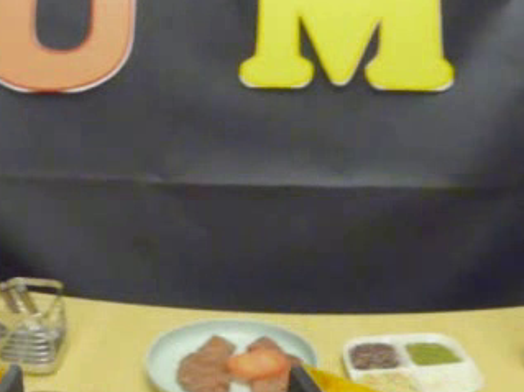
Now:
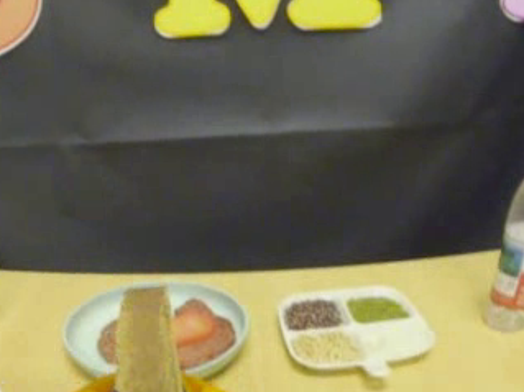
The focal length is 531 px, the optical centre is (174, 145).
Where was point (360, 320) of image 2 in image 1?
[417, 363]
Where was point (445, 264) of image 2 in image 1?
[493, 316]
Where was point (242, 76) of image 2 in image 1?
[317, 129]
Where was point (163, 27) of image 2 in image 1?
[247, 76]
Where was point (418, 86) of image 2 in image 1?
[479, 147]
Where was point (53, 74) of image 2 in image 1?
[135, 112]
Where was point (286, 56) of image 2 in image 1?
[361, 113]
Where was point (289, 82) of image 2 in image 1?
[361, 139]
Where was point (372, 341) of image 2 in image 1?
[428, 382]
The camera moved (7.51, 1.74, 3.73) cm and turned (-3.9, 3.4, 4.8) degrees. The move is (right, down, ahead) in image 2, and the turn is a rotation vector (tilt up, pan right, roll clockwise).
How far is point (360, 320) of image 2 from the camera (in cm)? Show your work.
In image 1: (417, 363)
Lens distortion: too large to triangulate
Depth by eye ~ 53.7 cm
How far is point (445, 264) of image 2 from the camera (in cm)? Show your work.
In image 1: (493, 316)
Lens distortion: too large to triangulate
Depth by eye ~ 66.5 cm
